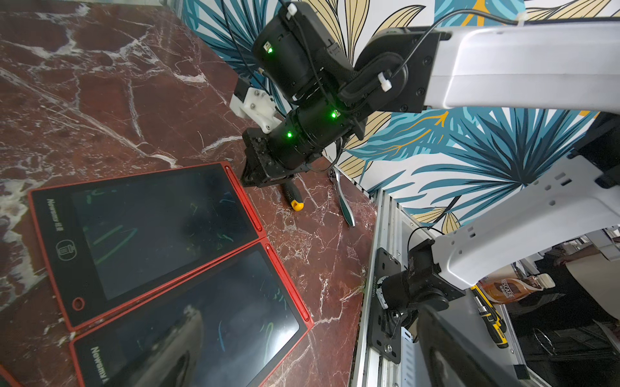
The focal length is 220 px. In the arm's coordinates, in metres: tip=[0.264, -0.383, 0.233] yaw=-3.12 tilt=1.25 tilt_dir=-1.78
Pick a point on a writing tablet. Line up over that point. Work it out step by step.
Writing tablet: at (216, 331)
Spot straight below the gripper: (196, 360)
Offset right in the image ≈ 0.015 m
Offset up in the image ≈ 0.026 m
Image right, in the arm's axes = (cos(yaw), sin(yaw)) = (cos(-3.12), sin(-3.12)) = (-1.000, -0.022)
Image up, in the arm's axes = (-sin(yaw), cos(yaw)) = (0.022, -1.000)
Move = offset right · image right + offset up · image up = 0.015 · (-1.000, -0.022) + 0.026 · (0.022, -1.000) = (-0.014, -0.026) m
New position = tip + move = (0.264, -0.383) + (-0.014, -0.026) = (0.250, -0.409) m
Distance to move = √((-0.014)² + (-0.026)²) = 0.030 m
Already lined up (within 0.02 m)? 0.030 ≥ 0.02, so no
